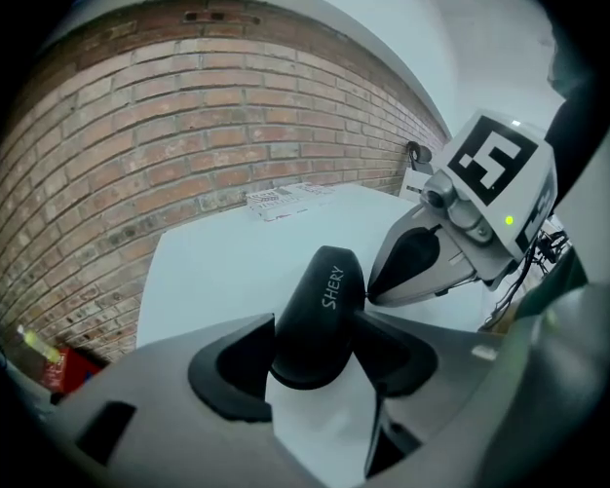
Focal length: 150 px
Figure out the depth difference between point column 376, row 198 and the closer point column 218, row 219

~13.6 cm.

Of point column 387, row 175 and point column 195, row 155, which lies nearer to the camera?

Point column 195, row 155.

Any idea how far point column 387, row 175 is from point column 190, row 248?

~113.9 cm.

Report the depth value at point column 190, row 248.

~27.3 cm.

